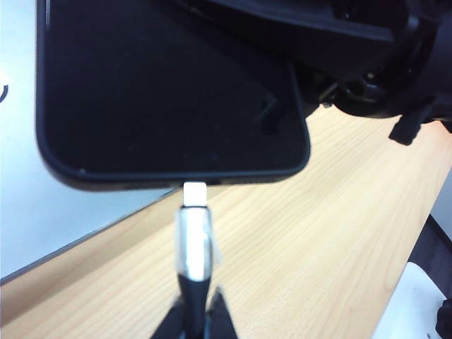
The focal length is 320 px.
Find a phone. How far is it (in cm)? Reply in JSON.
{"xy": [154, 98], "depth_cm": 8.8}
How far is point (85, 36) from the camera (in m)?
0.085
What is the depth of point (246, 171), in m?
0.092
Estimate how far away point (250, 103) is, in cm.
10.1
